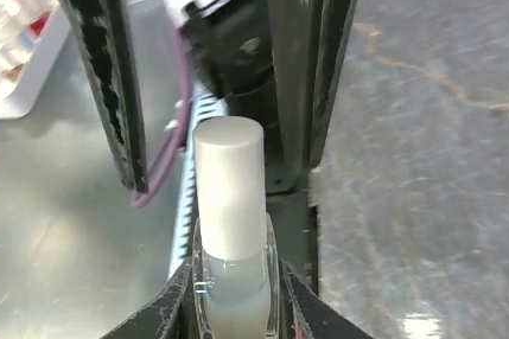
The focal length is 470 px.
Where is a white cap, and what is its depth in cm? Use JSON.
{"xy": [229, 155], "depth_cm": 9.4}
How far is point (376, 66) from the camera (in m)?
0.471
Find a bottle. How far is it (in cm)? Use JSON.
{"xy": [237, 289], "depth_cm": 11.0}
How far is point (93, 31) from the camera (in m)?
0.076
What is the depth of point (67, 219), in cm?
49.4
